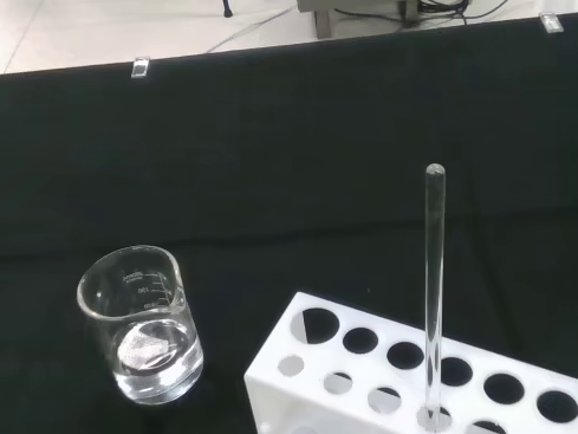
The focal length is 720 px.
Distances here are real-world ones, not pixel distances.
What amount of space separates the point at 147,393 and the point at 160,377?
18 millimetres

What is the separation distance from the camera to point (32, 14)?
2.761 m

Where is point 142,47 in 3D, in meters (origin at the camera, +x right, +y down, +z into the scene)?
(-0.501, -0.580, 2.470)

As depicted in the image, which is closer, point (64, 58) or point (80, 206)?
point (80, 206)

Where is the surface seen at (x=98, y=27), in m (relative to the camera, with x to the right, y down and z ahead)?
(-0.689, -0.687, 2.622)

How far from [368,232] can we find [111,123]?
339mm

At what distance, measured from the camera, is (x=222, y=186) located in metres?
0.700

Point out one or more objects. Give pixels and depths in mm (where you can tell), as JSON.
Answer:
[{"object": "white test tube rack", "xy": [452, 394], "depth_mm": 401}, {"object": "thin clear glass rod", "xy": [433, 289]}, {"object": "small clear glass beaker", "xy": [142, 324]}]

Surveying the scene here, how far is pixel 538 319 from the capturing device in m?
0.541

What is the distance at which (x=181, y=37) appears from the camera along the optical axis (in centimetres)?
249.7

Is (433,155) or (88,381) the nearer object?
(88,381)

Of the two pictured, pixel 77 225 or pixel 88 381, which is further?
pixel 77 225

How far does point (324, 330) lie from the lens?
461 mm

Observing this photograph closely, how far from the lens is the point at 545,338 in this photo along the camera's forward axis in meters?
0.528

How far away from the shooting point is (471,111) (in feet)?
2.449

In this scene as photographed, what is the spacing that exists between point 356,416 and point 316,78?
0.507 m

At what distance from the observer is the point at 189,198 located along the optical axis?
692 mm

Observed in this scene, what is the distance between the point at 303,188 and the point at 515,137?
8.51 inches
